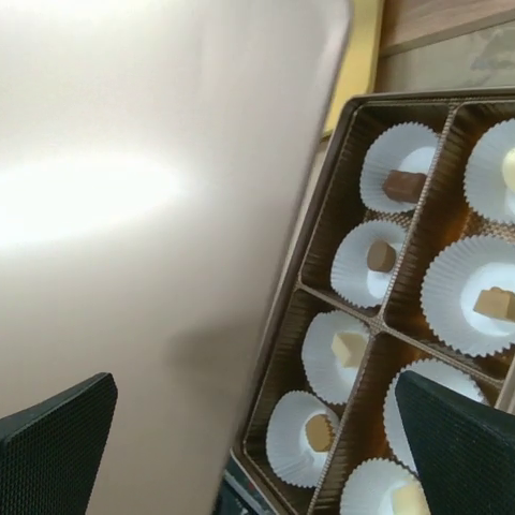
Input: Guess how far the lid is from the lens. A rough figure will do.
Output: about 190 millimeters
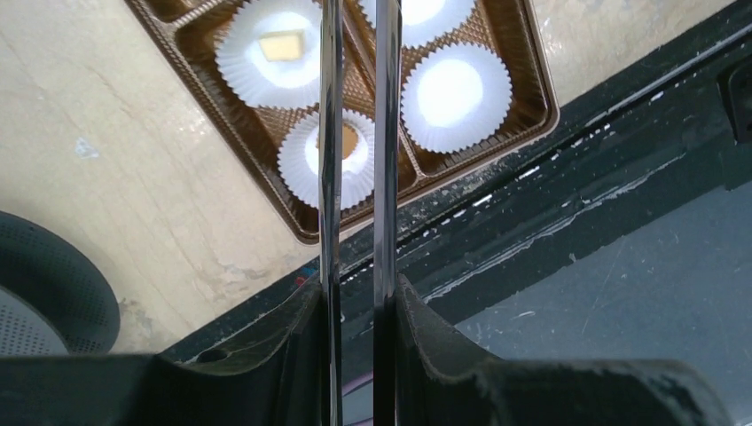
Input: Guess how far the brown box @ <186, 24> is from the lens. A rough figure will do.
Output: about 214 millimeters
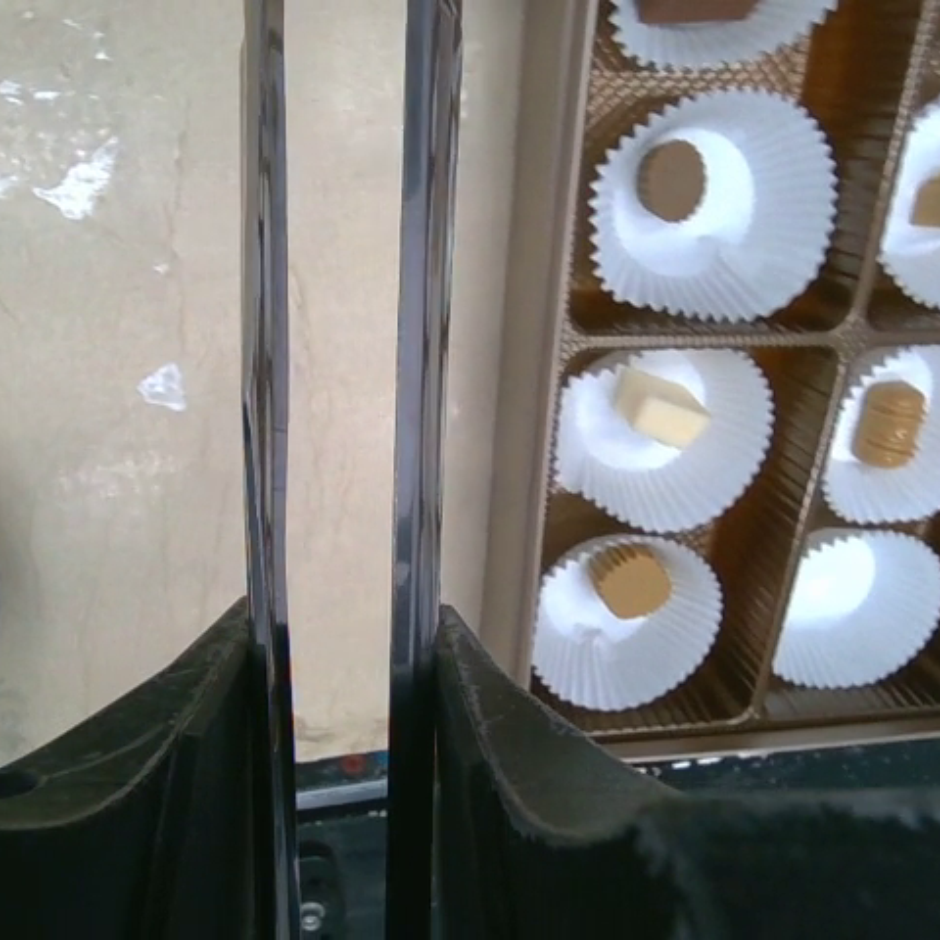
Input: Guess how far the brown box @ <892, 53> is from the lens. A rough figure will do.
Output: about 237 millimeters
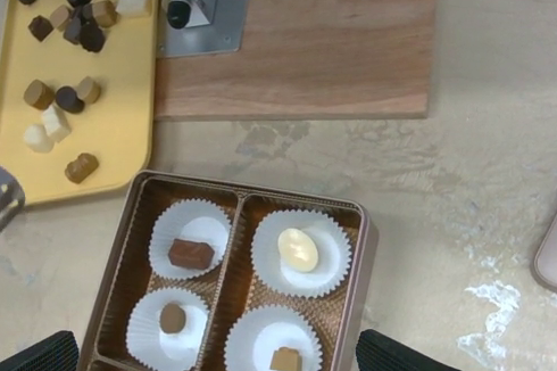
Input: Guess how far the yellow tray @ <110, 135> is from the lens. A rough figure will do.
Output: about 499 millimeters
